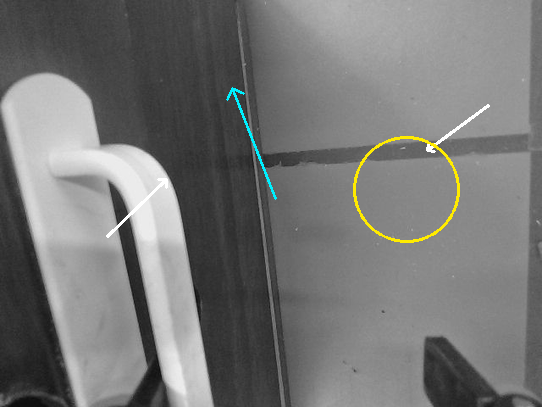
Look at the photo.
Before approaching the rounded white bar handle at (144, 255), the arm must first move 1.9 inches left and 1.9 inches up.
